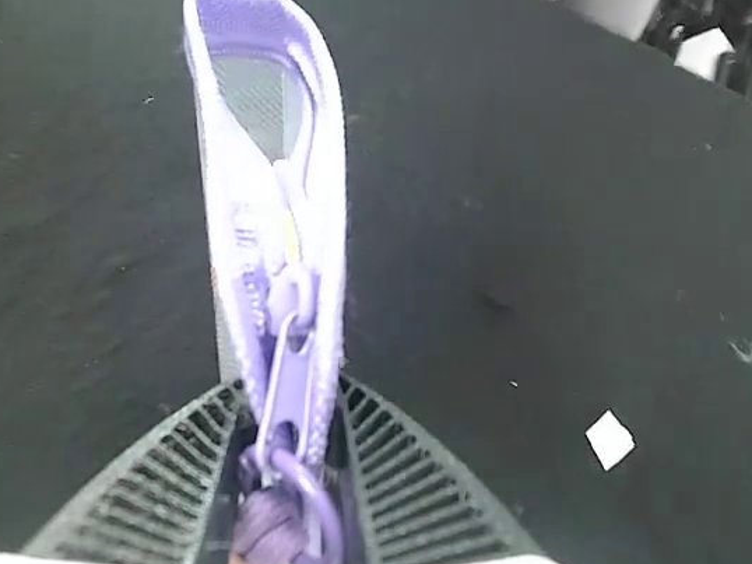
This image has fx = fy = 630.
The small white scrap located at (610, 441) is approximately 2.5 centimetres in width.
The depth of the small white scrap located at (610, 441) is 34.6 centimetres.
